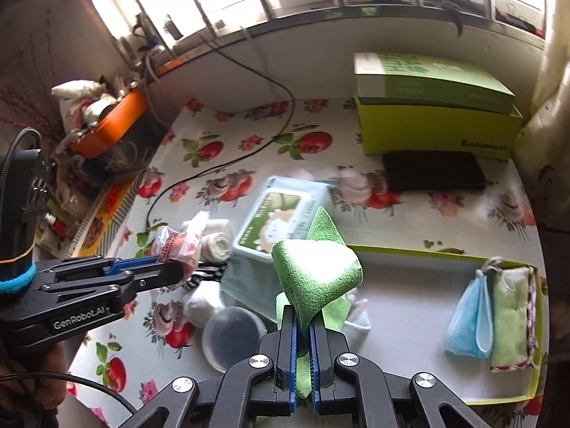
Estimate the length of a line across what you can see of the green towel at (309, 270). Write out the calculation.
Real span ≈ 4.2 cm
Edge pixels: (277, 273), (360, 266)
Span in the image = √((360 - 277)² + (273 - 266)²) = 83 px
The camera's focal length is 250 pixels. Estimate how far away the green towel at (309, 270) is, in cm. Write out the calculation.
Distance from the camera = focal length × real span / span in the image = 250 × 4.2 / 83 = 12.7 cm
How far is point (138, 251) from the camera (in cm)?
43.0
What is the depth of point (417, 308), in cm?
24.5
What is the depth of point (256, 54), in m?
0.403
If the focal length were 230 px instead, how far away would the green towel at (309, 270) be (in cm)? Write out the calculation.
Distance from the camera = focal length × real span / span in the image = 230 × 4.2 / 83 = 11.6 cm
